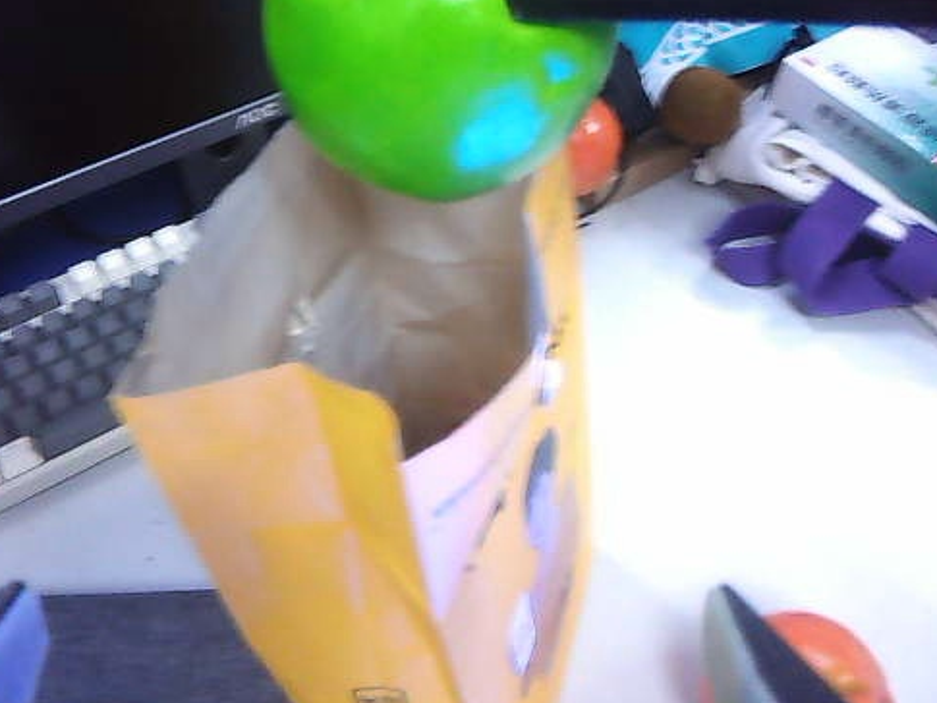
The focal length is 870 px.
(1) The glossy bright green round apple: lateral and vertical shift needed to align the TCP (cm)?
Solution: right: 0.1, up: 3.6
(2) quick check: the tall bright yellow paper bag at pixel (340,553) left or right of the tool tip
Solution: left
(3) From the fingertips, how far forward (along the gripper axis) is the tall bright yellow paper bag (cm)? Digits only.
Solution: 11.4
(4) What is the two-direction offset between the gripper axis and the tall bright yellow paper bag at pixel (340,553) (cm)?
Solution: left: 2.4, down: 12.2
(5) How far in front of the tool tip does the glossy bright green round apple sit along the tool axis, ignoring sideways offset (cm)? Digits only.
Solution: 10.8
